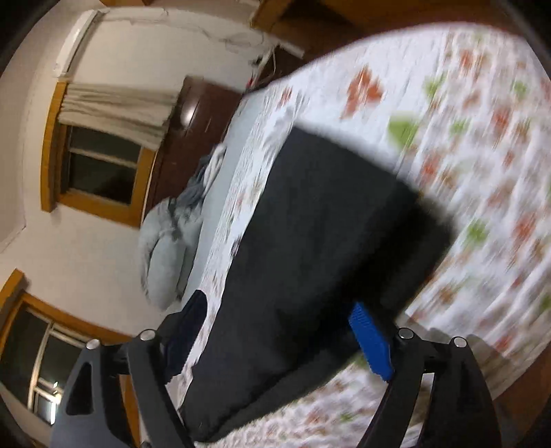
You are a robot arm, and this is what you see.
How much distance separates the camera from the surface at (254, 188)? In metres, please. ~0.45 m
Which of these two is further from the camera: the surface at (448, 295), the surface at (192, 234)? the surface at (192, 234)
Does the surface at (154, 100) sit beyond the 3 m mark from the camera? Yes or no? no
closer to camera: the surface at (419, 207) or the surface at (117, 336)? the surface at (419, 207)
